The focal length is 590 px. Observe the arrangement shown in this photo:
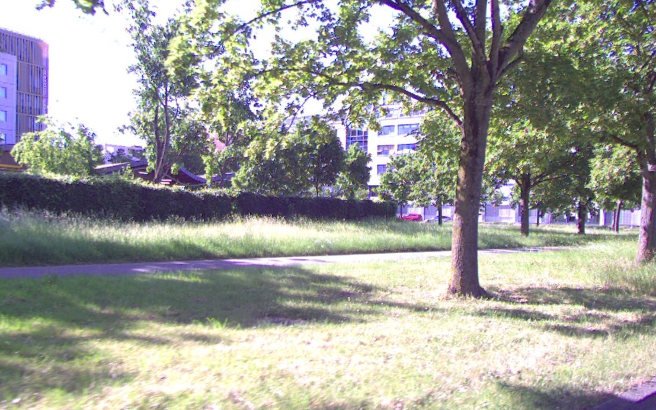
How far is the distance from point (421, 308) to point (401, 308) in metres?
0.33

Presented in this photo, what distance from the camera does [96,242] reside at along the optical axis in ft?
45.9

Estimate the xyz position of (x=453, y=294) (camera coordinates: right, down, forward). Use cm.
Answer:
(206, 142, 994)

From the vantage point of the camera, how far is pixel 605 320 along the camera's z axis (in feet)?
25.8

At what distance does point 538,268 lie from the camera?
14.3 meters

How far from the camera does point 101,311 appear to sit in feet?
25.2

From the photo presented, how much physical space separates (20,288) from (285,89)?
7422 millimetres

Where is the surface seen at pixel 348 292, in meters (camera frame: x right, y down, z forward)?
(0.33, 1.45, 10.17)

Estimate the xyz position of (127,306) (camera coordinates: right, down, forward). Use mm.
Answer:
(-2853, 1378, 8130)

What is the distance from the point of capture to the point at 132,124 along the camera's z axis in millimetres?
45649

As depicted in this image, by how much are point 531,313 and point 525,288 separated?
3248 mm

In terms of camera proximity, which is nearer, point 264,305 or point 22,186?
point 264,305

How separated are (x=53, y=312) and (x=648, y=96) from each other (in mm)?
14091

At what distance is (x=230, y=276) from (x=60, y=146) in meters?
21.2

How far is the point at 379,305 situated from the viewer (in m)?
8.78

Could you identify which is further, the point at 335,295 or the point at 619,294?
the point at 619,294

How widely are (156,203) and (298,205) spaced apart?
14.6 metres

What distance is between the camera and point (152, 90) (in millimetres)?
33113

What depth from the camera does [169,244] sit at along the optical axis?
15430 mm

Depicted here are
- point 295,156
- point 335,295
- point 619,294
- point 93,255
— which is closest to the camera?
point 335,295

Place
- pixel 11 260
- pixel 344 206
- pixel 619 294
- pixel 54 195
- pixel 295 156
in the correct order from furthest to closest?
pixel 344 206, pixel 295 156, pixel 54 195, pixel 11 260, pixel 619 294

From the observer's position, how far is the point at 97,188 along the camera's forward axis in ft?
90.1

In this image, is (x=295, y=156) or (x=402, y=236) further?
(x=295, y=156)
